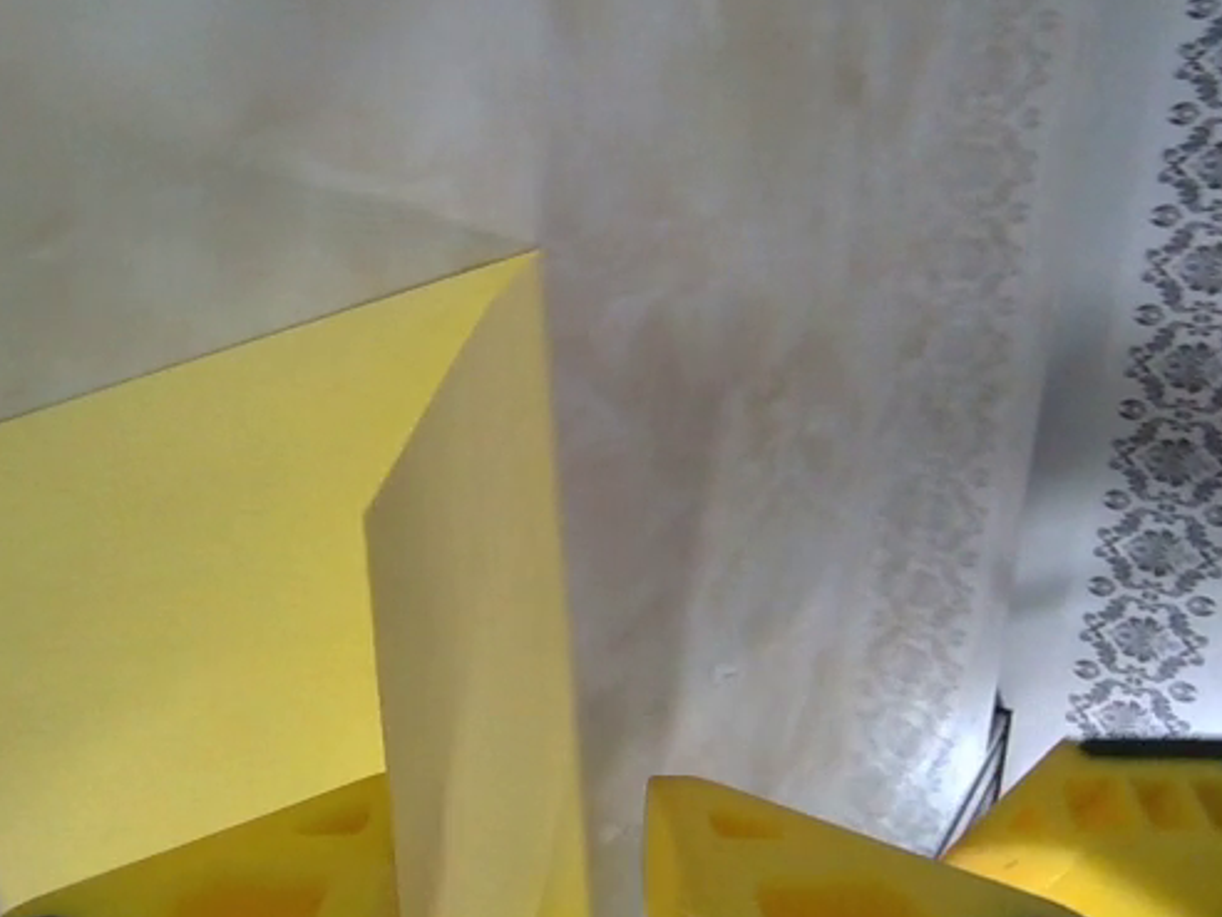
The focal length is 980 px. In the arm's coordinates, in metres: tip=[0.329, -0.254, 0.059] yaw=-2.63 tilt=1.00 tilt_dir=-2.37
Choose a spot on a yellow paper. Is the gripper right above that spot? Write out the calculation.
Yellow paper: at (463, 520)
Going straight down, the gripper lands at: (238, 701)
Error right in the picture ≈ 0.041 m
Error up in the picture ≈ 0.014 m
Picture right, in the arm's axes = (cos(yaw), sin(yaw)) = (cos(-2.63), sin(-2.63)) = (-0.872, -0.490)
Picture up, in the arm's axes = (-sin(yaw), cos(yaw)) = (0.490, -0.872)
Move = error right * picture right + error up * picture up = 0.041 * (-0.872, -0.490) + 0.014 * (0.490, -0.872) = (-0.029, -0.032) m
Goal = tip + move = (0.329, -0.254) + (-0.029, -0.032) = (0.300, -0.286) m
Distance to move = sqrt((-0.029)^2 + (-0.032)^2) = 0.043 m
Lined up (within 0.02 m)? 0.043 >= 0.02, so no
